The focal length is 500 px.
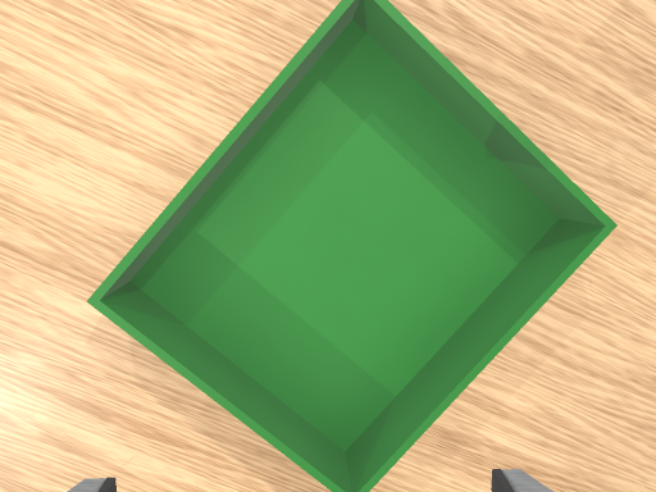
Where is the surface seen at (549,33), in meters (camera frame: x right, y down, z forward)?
(0.114, -0.109, 0.257)

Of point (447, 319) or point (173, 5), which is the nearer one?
point (173, 5)

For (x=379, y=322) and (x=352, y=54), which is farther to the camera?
(x=379, y=322)

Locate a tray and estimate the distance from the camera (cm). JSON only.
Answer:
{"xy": [354, 250], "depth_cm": 26.4}

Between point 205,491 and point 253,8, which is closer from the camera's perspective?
point 253,8

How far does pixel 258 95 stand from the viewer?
252 mm

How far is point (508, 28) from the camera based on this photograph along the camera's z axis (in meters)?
0.255

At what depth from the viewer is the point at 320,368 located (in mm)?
272

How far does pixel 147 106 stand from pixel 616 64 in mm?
243

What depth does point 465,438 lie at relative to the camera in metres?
0.287

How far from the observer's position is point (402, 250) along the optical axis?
0.871 ft

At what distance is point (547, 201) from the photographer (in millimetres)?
260

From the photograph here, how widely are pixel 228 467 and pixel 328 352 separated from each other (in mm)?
87

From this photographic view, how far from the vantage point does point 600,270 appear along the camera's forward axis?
0.909ft

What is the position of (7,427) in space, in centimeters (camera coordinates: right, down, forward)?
(-17.3, 9.8, 26.9)

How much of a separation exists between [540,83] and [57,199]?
0.839 feet

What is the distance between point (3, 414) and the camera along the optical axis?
26.8 centimetres

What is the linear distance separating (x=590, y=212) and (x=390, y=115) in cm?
10.5
